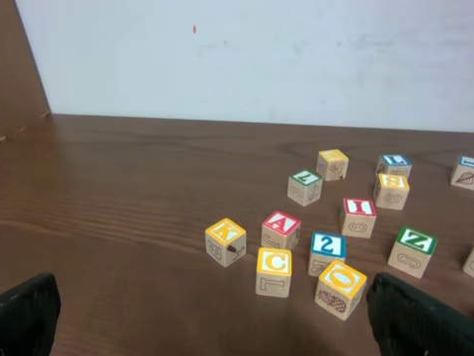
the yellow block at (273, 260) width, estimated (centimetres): 2.9
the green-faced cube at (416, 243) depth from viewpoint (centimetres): 29.0
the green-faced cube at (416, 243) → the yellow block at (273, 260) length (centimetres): 13.3
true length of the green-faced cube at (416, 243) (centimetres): 4.1
